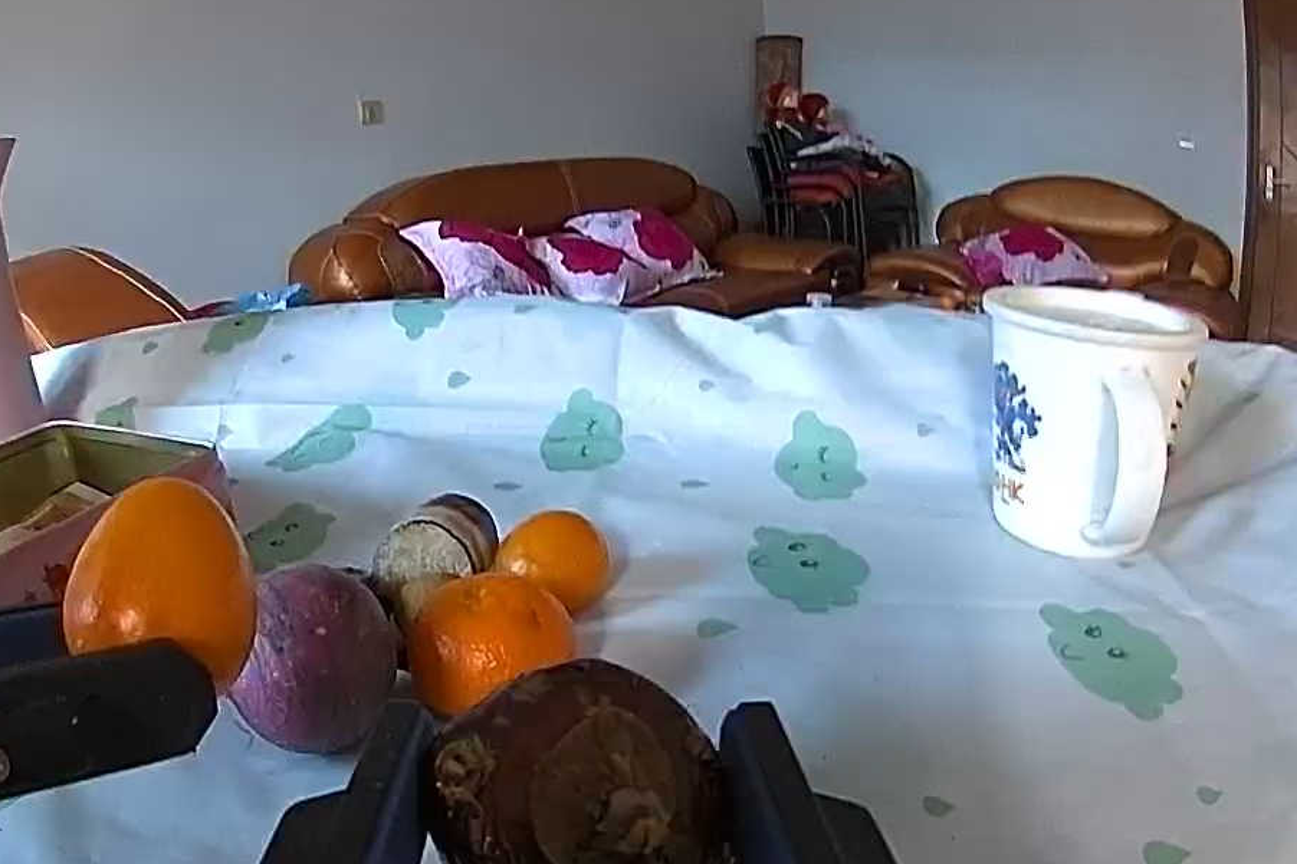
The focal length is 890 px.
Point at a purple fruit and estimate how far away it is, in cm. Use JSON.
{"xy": [317, 679], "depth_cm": 21.3}
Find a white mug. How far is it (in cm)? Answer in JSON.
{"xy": [1092, 374], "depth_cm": 28.2}
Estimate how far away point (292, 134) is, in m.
2.683
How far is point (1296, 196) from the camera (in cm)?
272.3
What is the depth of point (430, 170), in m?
3.099
